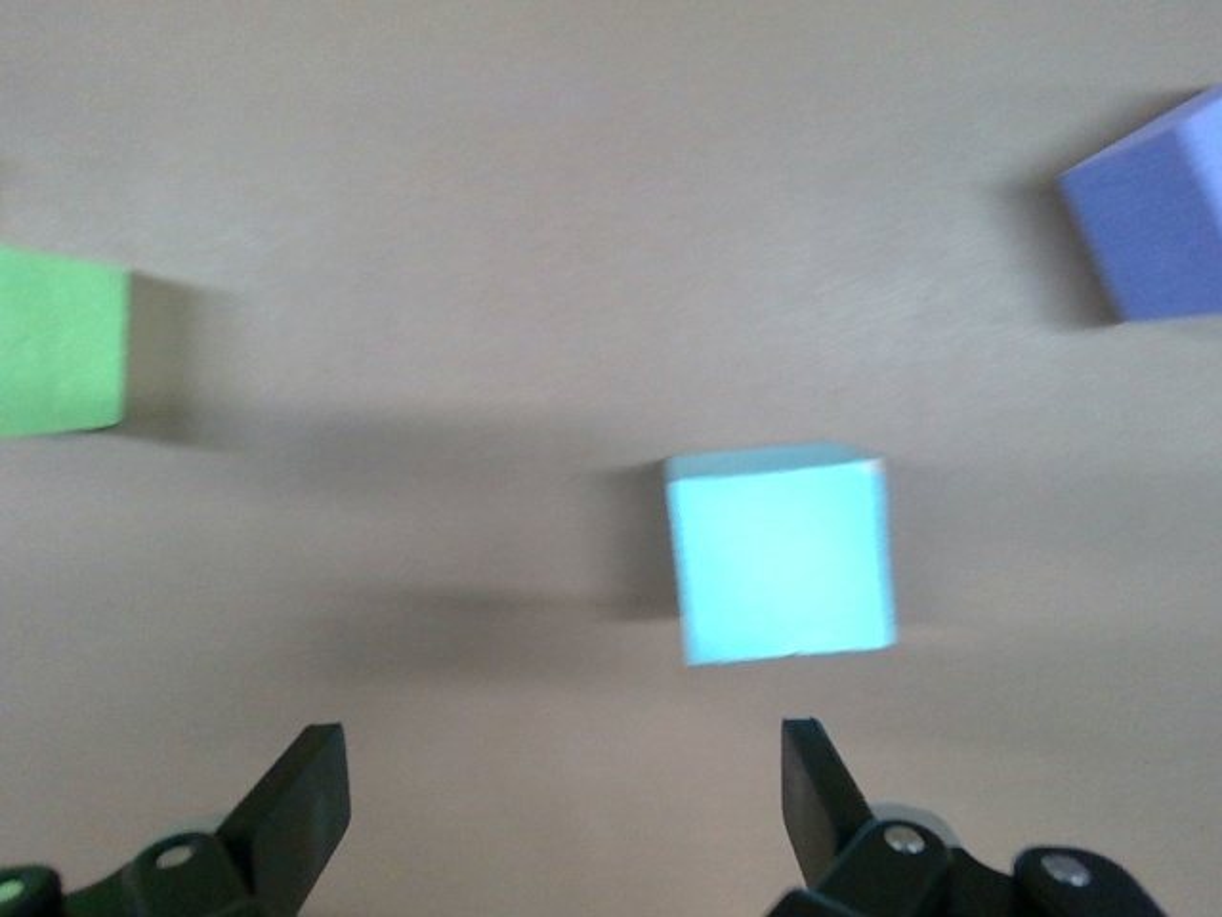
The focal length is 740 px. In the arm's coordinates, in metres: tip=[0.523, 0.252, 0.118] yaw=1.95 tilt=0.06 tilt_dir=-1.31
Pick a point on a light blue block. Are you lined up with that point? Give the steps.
Light blue block: at (778, 530)
Spot straight below the gripper: (603, 584)
Error right in the picture: about 0.055 m
Error up in the picture: about 0.034 m
Picture right, in the arm's axes = (cos(yaw), sin(yaw)) = (cos(1.95), sin(1.95)) = (-0.370, 0.929)
Picture up, in the arm's axes = (-sin(yaw), cos(yaw)) = (-0.929, -0.370)
Move = error right * picture right + error up * picture up = 0.055 * (-0.370, 0.929) + 0.034 * (-0.929, -0.370) = (-0.052, 0.039) m
New position = tip + move = (0.523, 0.252) + (-0.052, 0.039) = (0.471, 0.291) m
Distance to move = sqrt((-0.052)^2 + 0.039^2) = 0.065 m
Lined up (within 0.02 m)? 0.065 >= 0.02, so no
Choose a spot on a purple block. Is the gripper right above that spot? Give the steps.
Purple block: at (1142, 199)
Spot straight below the gripper: (603, 584)
Error right in the picture: about 0.168 m
Error up in the picture: about 0.131 m
Picture right, in the arm's axes = (cos(yaw), sin(yaw)) = (cos(1.95), sin(1.95)) = (-0.370, 0.929)
Picture up, in the arm's axes = (-sin(yaw), cos(yaw)) = (-0.929, -0.370)
Move = error right * picture right + error up * picture up = 0.168 * (-0.370, 0.929) + 0.131 * (-0.929, -0.370) = (-0.184, 0.108) m
New position = tip + move = (0.523, 0.252) + (-0.184, 0.108) = (0.339, 0.360) m
Distance to move = sqrt((-0.184)^2 + 0.108^2) = 0.213 m
Lined up (within 0.02 m)? 0.213 >= 0.02, so no
